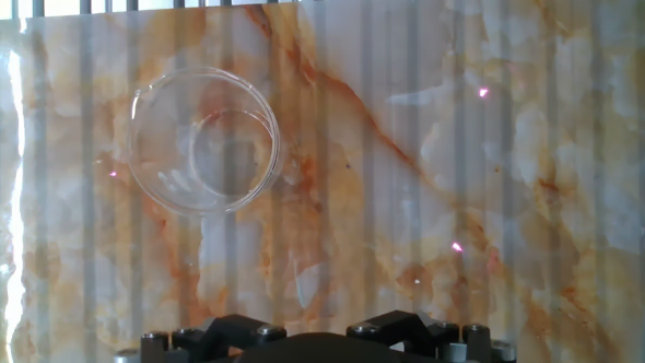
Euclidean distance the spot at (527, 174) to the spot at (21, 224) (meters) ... 0.436
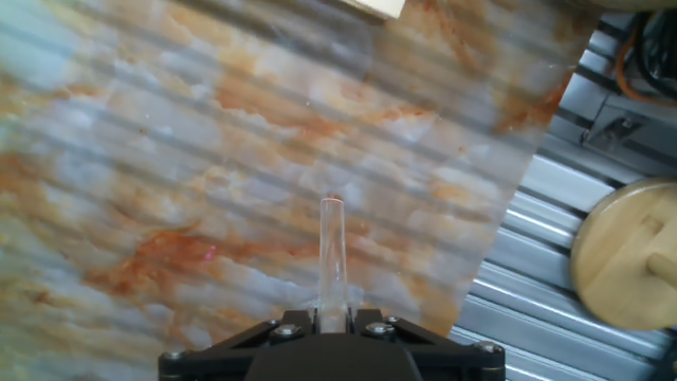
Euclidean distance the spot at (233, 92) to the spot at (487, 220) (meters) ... 0.268
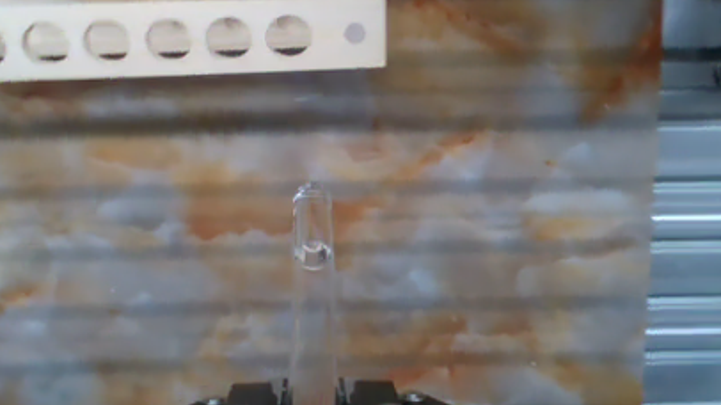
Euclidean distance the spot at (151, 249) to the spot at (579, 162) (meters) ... 0.273
